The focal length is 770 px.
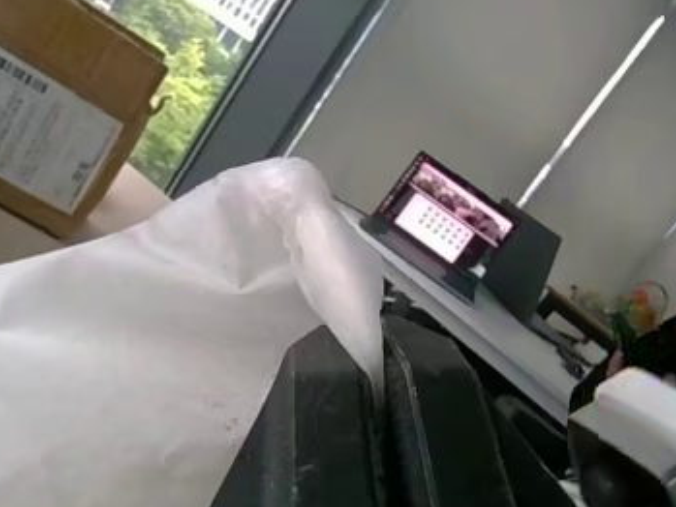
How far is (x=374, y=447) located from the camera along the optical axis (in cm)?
6.7

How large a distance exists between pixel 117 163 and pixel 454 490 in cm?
45.3

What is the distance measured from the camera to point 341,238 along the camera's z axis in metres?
0.093

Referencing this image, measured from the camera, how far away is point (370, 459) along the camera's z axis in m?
0.065

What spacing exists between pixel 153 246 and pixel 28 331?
0.068 ft

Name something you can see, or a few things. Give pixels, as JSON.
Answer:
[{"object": "open laptop", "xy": [452, 215]}]

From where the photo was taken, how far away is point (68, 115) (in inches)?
18.18

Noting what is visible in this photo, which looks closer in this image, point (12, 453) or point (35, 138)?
point (12, 453)

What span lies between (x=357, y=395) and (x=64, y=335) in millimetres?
48

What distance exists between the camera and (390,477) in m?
0.066

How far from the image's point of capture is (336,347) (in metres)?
0.080

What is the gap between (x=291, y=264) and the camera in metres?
0.098

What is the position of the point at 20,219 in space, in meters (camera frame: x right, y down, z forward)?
(-0.202, -0.021, 0.476)

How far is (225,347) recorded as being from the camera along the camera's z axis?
3.97 inches

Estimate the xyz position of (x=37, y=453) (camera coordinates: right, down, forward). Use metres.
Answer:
(-0.036, 0.024, 0.088)

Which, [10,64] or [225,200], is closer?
[225,200]

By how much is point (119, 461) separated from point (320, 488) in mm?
39
